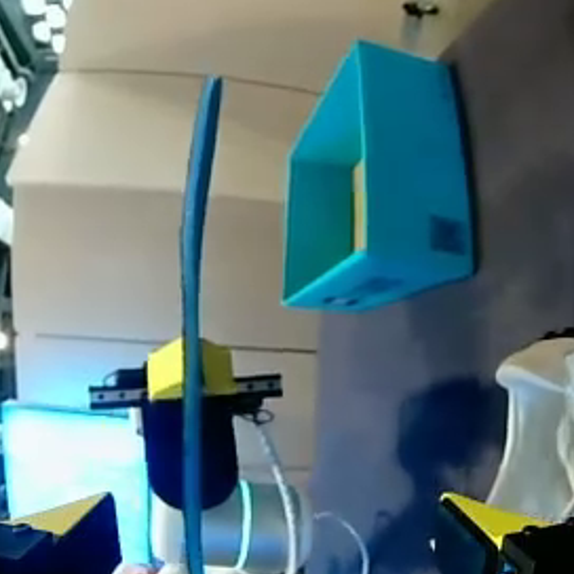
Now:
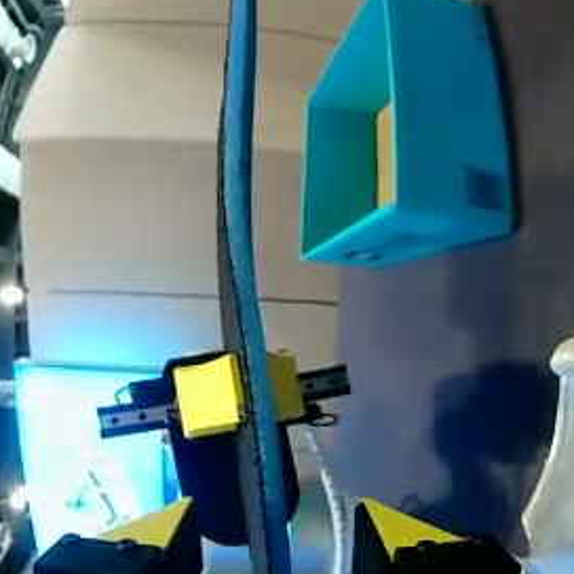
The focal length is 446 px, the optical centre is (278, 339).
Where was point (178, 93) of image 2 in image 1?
[166, 145]
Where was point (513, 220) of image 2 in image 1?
[473, 263]
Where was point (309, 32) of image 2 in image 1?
[293, 85]
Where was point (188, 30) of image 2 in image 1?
[179, 82]
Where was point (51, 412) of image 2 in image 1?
[37, 453]
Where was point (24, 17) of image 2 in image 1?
[16, 60]
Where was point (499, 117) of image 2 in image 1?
[460, 167]
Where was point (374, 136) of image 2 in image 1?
[351, 188]
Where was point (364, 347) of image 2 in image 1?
[341, 386]
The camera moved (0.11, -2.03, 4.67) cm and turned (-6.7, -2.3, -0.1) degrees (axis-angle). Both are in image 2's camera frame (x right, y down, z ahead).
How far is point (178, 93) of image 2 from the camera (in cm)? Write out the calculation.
Same point in image 1: (166, 145)
Lens distortion: too large to triangulate
Estimated depth: about 160.2 cm
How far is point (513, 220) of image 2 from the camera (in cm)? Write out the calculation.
Same point in image 1: (473, 263)
Lens distortion: too large to triangulate
Estimated depth: about 40.2 cm
